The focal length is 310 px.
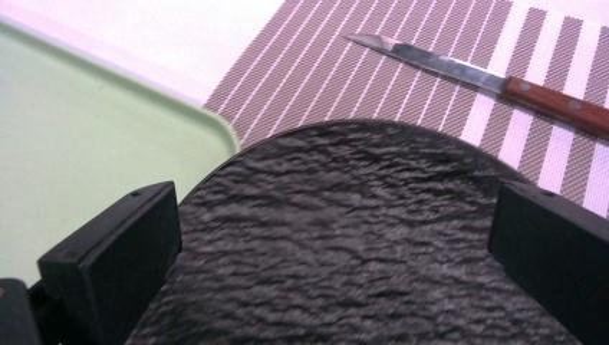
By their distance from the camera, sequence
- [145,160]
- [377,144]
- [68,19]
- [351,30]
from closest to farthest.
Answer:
[377,144] → [145,160] → [351,30] → [68,19]

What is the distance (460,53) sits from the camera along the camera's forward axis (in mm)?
202

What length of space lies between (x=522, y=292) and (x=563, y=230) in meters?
0.089

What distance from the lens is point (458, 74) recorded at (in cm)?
19.3

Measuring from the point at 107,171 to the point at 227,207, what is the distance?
3.44 inches

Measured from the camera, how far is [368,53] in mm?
207

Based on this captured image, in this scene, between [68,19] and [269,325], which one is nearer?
[269,325]

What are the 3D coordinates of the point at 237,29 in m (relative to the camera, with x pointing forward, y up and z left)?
(0.224, 0.103, 0.048)

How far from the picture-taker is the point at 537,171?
167mm

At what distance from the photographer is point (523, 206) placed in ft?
0.256

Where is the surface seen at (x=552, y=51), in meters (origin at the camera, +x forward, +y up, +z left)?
(0.199, 0.078, -0.160)

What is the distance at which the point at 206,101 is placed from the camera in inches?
7.87

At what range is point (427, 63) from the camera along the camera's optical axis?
7.78 inches

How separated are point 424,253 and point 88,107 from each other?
221 millimetres

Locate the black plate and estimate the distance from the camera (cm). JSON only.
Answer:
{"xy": [345, 237], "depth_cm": 15.1}

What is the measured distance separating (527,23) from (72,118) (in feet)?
1.011

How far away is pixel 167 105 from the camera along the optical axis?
0.643ft

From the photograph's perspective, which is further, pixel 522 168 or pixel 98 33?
pixel 98 33
